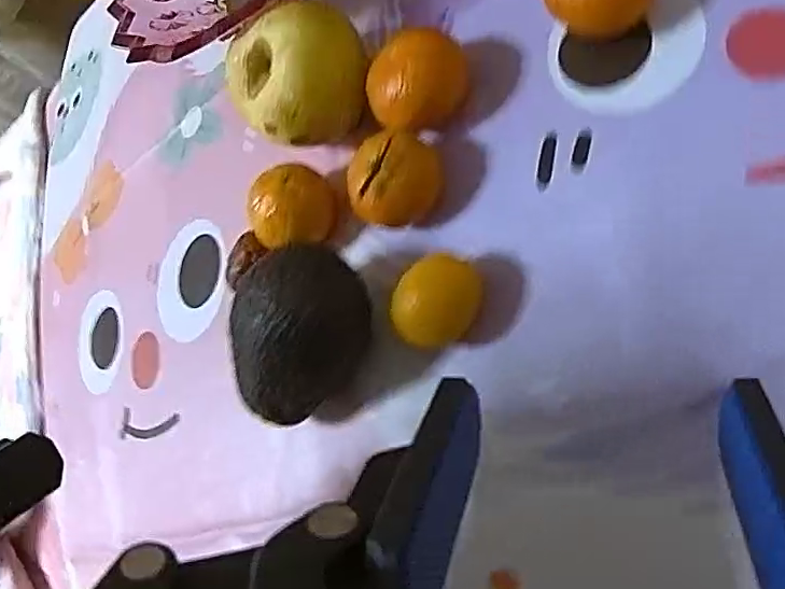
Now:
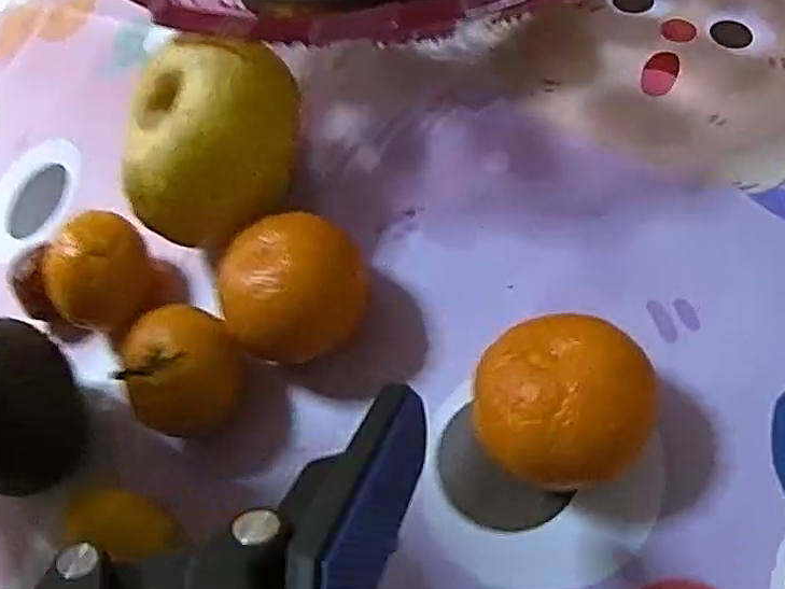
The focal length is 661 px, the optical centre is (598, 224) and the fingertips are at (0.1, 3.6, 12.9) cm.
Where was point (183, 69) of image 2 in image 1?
[260, 36]
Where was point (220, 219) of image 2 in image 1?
[346, 96]
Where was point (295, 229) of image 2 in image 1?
[396, 44]
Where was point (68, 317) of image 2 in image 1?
[296, 243]
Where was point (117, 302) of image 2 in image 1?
[320, 212]
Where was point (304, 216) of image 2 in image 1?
[395, 39]
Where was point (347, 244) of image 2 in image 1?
[428, 28]
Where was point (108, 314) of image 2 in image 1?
[319, 225]
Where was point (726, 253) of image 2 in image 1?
out of view
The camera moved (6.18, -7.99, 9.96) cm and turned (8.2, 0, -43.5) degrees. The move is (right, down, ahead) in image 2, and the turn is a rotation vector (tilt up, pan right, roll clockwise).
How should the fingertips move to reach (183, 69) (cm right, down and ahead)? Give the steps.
In image 1: (260, 36)
Lens distortion: too large to triangulate
Depth by eye ≈ 16.9 cm
Right of the camera ≈ -12.7 cm
Down from the camera ≈ -4.7 cm
From the fingertips = (right, down, depth) - fingertips = (-12.7, -4.7, 16.9) - (0.1, 3.6, 12.9) = (-12.8, -8.3, 4.0) cm
Between the fingers? no
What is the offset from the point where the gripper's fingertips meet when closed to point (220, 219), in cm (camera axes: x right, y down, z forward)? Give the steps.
In image 1: (346, 96)
Lens distortion: too large to triangulate
Depth by eye ≈ 17.4 cm
Right of the camera ≈ -11.3 cm
Down from the camera ≈ -0.2 cm
From the fingertips = (right, down, depth) - fingertips = (-11.3, -0.2, 17.4) - (0.1, 3.6, 12.9) = (-11.4, -3.8, 4.5) cm
Between the fingers? no
